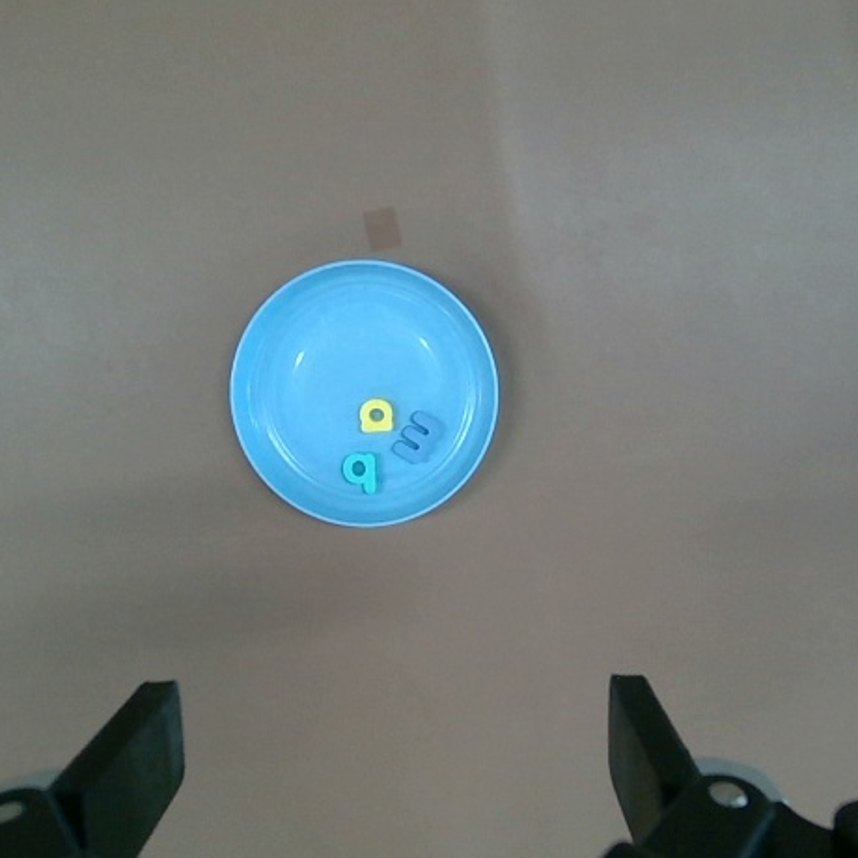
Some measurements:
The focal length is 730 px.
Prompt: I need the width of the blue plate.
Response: Something like 7.7 in.

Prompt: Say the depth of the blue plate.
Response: That's 21.5 in.

